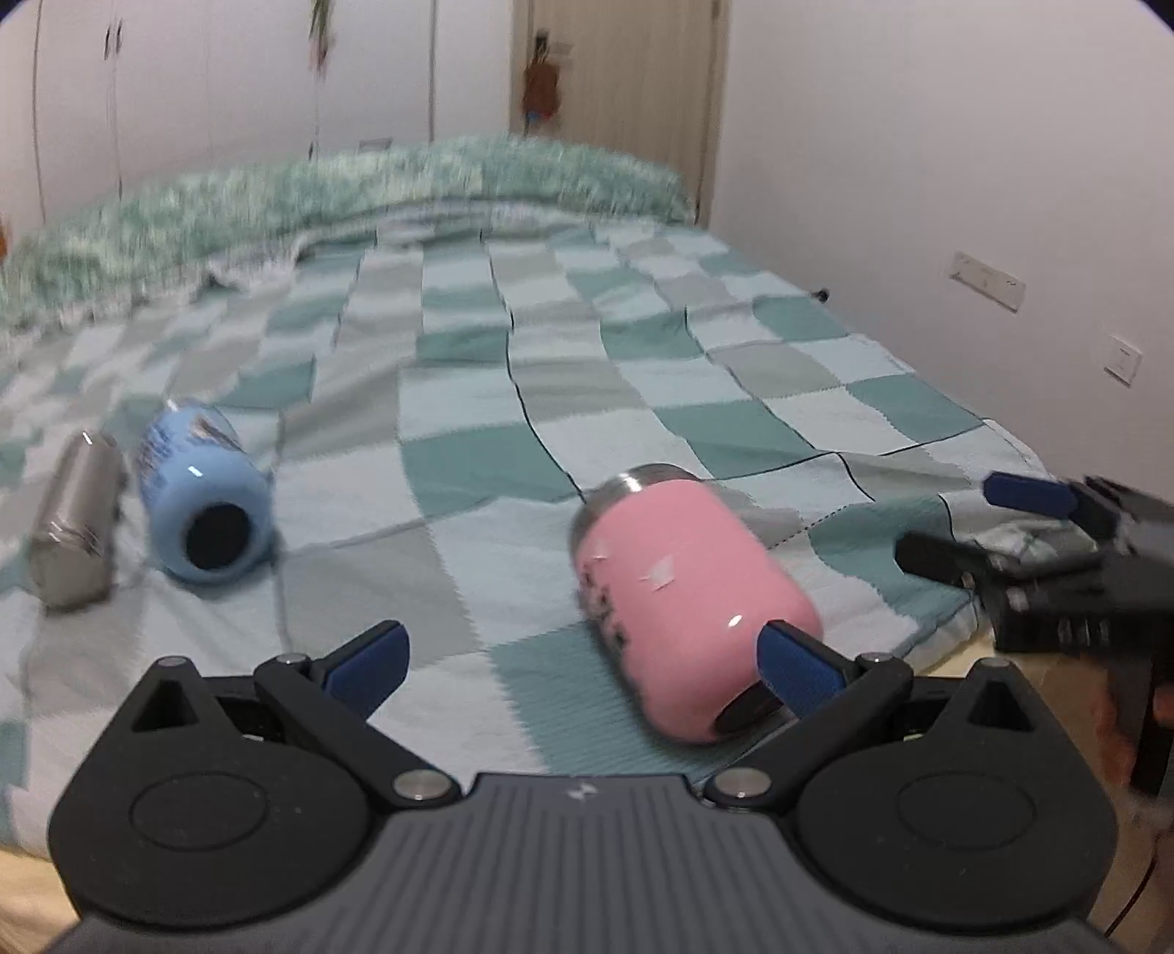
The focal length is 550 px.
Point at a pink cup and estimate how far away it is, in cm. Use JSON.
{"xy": [679, 588], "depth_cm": 20.8}
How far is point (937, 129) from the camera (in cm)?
109.5
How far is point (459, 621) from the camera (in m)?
0.268
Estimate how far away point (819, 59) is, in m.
1.382
